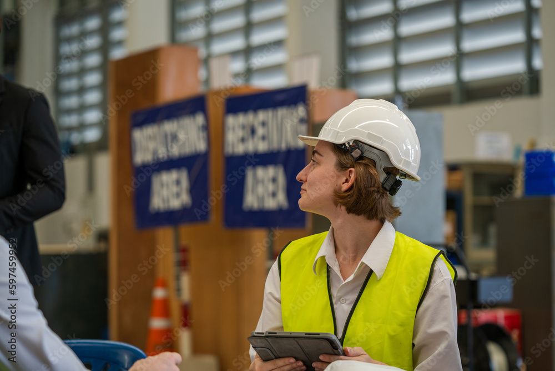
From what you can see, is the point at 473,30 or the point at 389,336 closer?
the point at 389,336

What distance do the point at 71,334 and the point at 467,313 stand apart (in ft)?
14.9

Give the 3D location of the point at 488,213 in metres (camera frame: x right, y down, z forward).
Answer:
(2.96, 0.39, 8.54)

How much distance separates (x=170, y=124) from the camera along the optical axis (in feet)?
19.2

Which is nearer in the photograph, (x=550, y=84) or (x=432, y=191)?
(x=432, y=191)

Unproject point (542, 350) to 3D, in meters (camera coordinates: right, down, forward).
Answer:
(2.16, 1.34, 4.96)

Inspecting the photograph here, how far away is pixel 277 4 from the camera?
34.0 feet

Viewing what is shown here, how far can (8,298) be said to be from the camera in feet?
3.76

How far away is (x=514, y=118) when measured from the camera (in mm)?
7727

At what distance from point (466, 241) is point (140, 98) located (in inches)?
187

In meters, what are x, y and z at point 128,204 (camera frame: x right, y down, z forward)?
(-1.64, 0.21, 6.68)

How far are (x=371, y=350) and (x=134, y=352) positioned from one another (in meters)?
0.78

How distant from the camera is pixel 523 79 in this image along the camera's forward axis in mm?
7980

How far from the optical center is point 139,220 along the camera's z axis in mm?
6188

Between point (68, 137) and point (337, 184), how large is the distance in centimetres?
1262

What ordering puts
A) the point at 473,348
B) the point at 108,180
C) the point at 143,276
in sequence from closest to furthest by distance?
the point at 473,348
the point at 143,276
the point at 108,180

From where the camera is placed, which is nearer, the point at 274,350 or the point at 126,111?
the point at 274,350

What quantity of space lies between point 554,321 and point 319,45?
5.89m

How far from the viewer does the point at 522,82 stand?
7988 millimetres

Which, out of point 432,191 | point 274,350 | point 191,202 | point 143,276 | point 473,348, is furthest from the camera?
point 143,276

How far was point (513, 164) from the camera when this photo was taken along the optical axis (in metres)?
8.15

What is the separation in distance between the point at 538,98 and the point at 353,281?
6613 millimetres

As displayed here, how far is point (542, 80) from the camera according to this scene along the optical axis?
7.41 m
